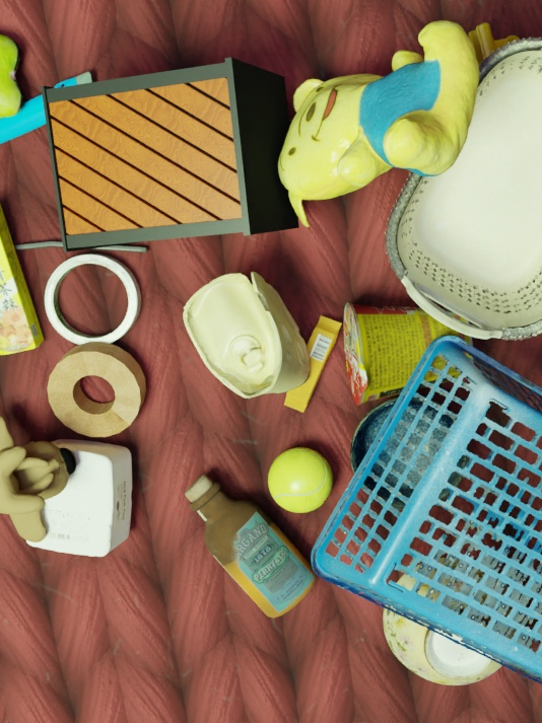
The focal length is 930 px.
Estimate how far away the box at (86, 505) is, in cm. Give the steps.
Edges: (79, 440), (79, 556)
Physical size ≈ 12.0 cm
Size in pixels = 556 - 440 = 116 px
Distance from the camera = focal length × physical size / size in pixels = 930 × 12.0 / 116 = 96.2 cm
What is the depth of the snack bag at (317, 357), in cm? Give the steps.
Edges: (332, 318), (292, 409)
Physical size ≈ 10.0 cm
Size in pixels = √((332 - 292)² + (409 - 318)²) = 99 px
Distance from the camera = focal length × physical size / size in pixels = 930 × 10.0 / 99 = 93.9 cm
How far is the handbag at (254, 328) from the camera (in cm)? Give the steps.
Edges: (218, 276), (282, 394)
Physical size ≈ 12.7 cm
Size in pixels = √((282 - 218)² + (394 - 276)²) = 134 px
Distance from the camera = focal length × physical size / size in pixels = 930 × 12.7 / 134 = 88.1 cm
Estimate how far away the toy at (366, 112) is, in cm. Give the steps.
Edges: (278, 172), (478, 78)
Physical size ≈ 18.5 cm
Size in pixels = √((478 - 278)² + (172 - 78)²) = 221 px
Distance from the camera = focal length × physical size / size in pixels = 930 × 18.5 / 221 = 77.9 cm
